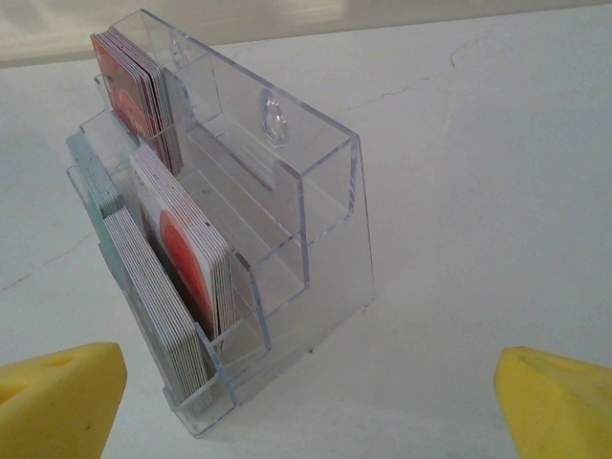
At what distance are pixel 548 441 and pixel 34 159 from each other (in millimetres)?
401

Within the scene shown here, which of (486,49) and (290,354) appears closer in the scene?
(290,354)

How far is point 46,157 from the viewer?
1.078 feet

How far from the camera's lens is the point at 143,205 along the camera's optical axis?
17.7 cm

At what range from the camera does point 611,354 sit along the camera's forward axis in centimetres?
14.7

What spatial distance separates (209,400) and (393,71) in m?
0.28

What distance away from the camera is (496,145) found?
0.23 meters

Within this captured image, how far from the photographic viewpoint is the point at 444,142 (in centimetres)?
24.2

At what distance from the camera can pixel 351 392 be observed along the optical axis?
15.7 centimetres

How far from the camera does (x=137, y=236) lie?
0.538ft

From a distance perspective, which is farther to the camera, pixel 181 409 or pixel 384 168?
pixel 384 168

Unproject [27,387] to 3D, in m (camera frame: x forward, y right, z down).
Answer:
(0.069, -0.051, 0.029)

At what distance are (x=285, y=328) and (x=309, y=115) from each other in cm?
8.6

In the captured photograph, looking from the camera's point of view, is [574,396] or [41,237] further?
[41,237]

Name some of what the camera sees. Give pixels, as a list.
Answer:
- clear box (320,191)

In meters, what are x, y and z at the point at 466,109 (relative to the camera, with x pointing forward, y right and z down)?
(0.259, 0.112, -0.083)

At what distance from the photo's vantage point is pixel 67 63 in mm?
463
